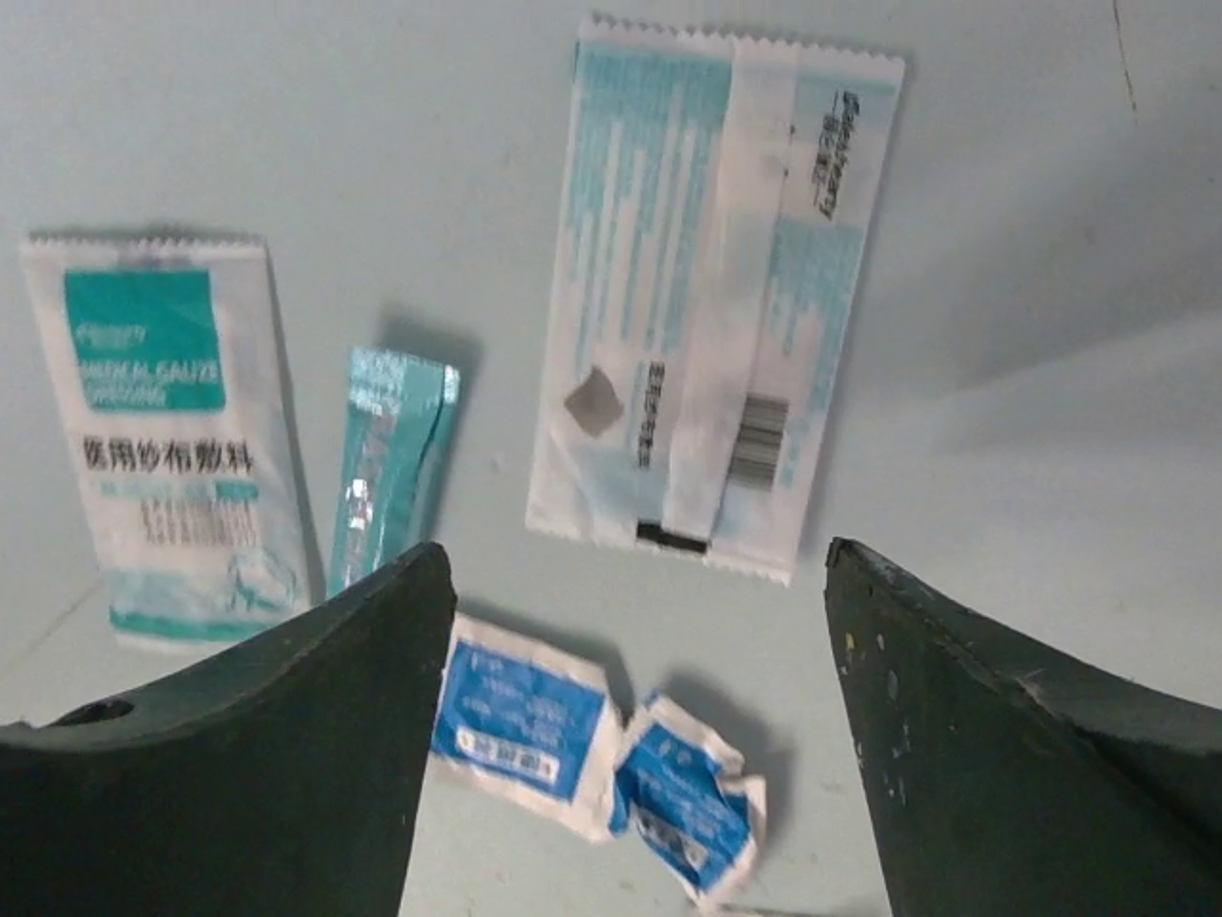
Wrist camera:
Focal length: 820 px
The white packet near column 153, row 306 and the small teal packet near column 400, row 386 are 60mm apart.
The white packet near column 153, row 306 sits 181mm from the camera.
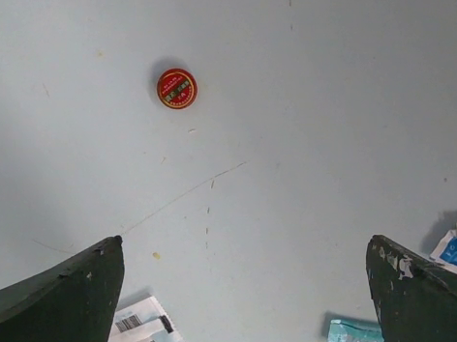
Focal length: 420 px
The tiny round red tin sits 269mm from the camera.
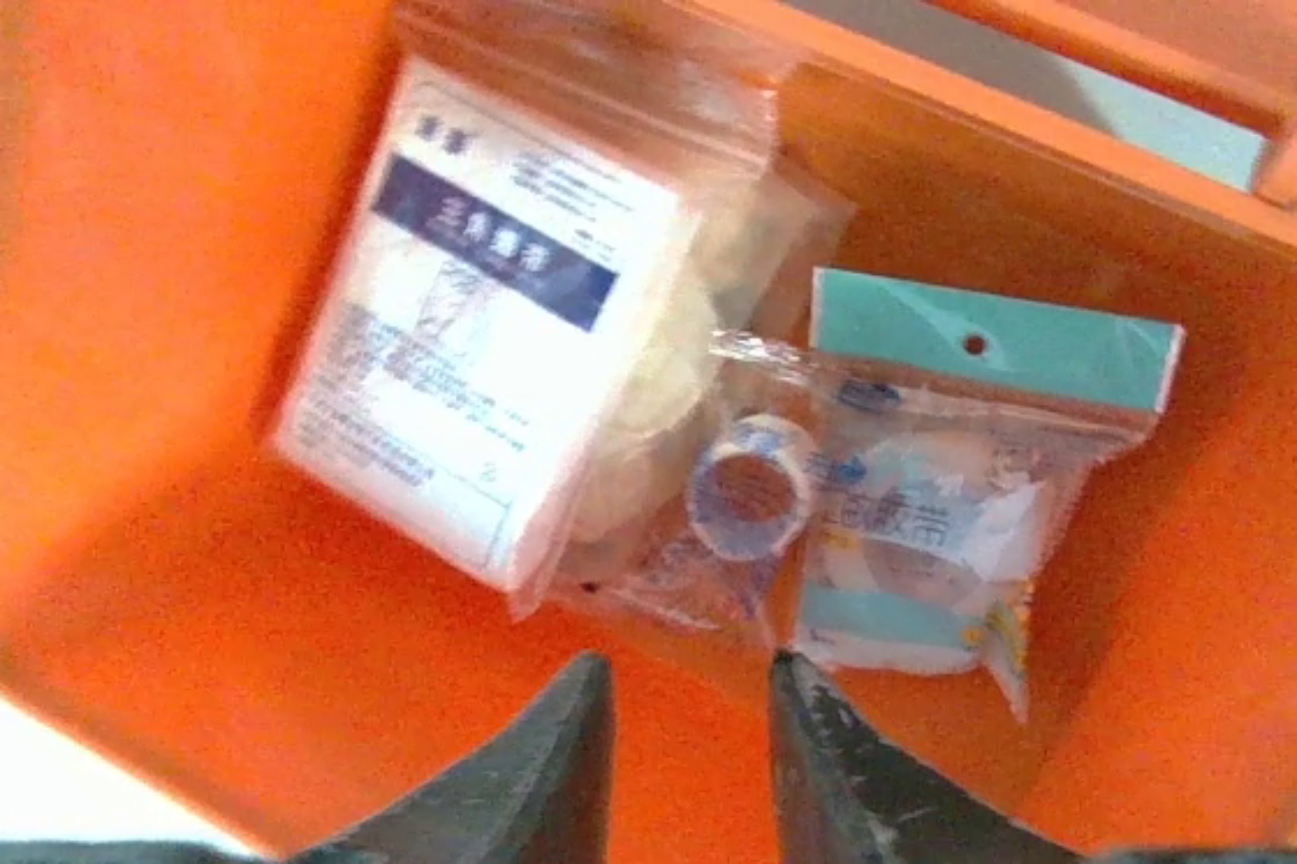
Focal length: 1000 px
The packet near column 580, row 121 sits 200mm from the camera.
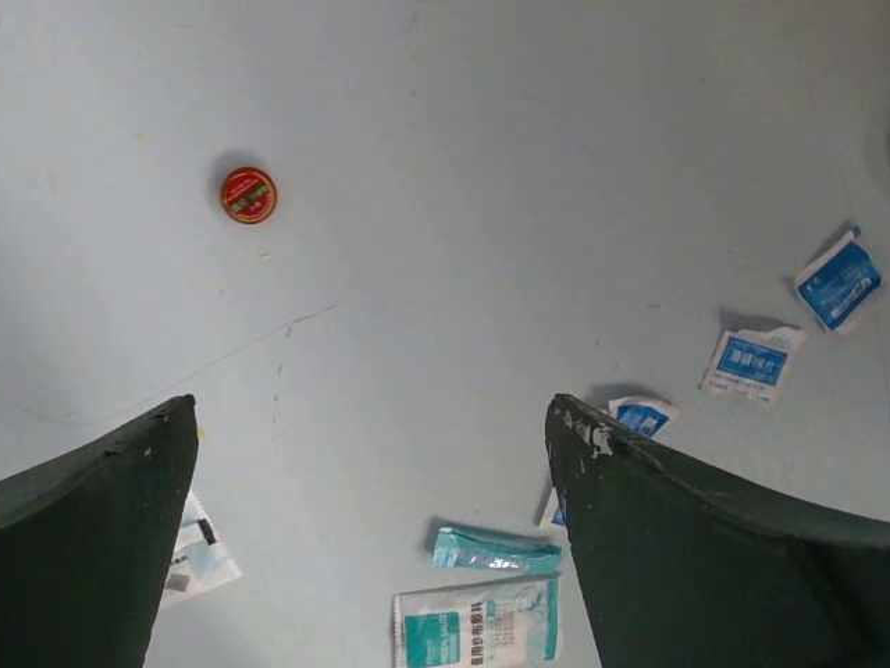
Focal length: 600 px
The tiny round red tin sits 274mm from the camera.
